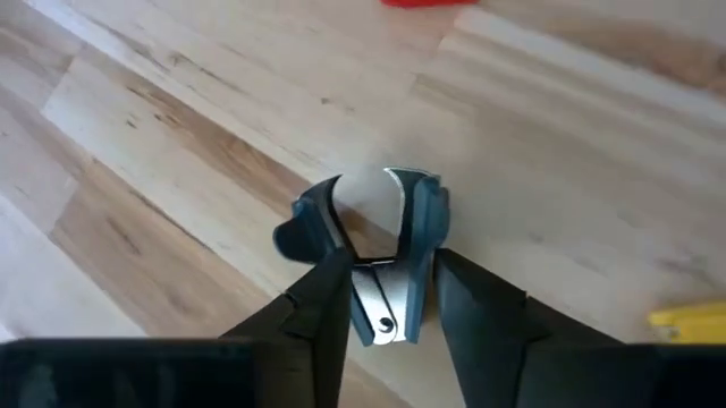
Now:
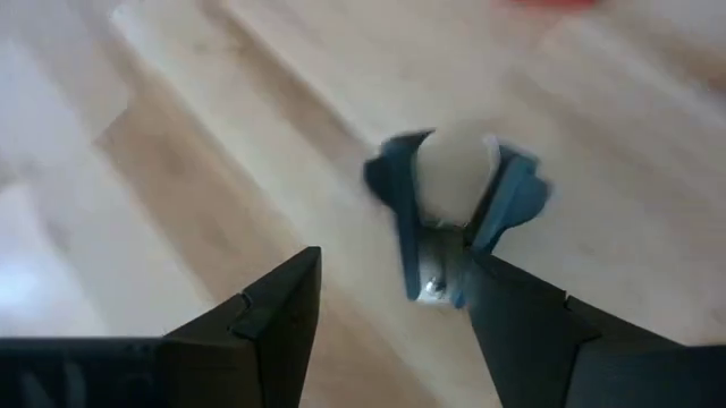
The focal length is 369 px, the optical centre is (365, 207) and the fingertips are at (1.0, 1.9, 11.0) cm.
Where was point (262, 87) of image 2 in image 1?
[193, 148]
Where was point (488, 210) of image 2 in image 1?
[410, 238]
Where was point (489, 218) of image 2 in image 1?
[413, 245]
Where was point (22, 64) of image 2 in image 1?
out of view
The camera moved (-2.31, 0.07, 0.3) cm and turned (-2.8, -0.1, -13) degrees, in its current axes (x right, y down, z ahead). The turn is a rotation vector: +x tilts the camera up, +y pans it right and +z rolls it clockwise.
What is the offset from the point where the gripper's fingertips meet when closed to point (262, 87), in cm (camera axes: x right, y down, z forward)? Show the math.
Same point in image 1: (193, 148)
Lens distortion: small
Corrected for the turn = (193, 148) rotated by (2.8, 0.1, 13) degrees = (212, 92)
Parallax in x = 212 − 262 = -50 px
Pixels from centre = 212 − 365 = -153 px
Depth = (focal length × move right − pixels from centre × move ahead) / parallax = (369 × (-2.31) − (-153) × 0.3) / (-50) = (-852.39 − (-45.9)) / (-50) = -806.49 / (-50) = 16.1 cm
Right of the camera = (x − centre x) × depth / focal length = (262 − 365) × 16.1 / 369 = -4.5 cm
Down from the camera = (y − centre y) × depth / focal length = (87 − 207) × 16.1 / 369 = -5.2 cm
From the fingertips = (right, down, depth) − fingertips = (-4.5, -5.2, 16.1) − (1.0, 1.9, 11.0) = (-5.5, -7.1, 5.1) cm
Between the fingers? no
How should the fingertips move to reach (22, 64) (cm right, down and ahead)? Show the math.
Same point in image 1: out of view, so can't triangulate
Depth by eye ≈ 19.1 cm
Right of the camera ≈ -18.0 cm
Down from the camera ≈ -7.5 cm
From the fingertips = (right, down, depth) − fingertips = (-18.0, -7.5, 19.1) − (1.0, 1.9, 11.0) = (-19.0, -9.4, 8.1) cm
Between the fingers? no
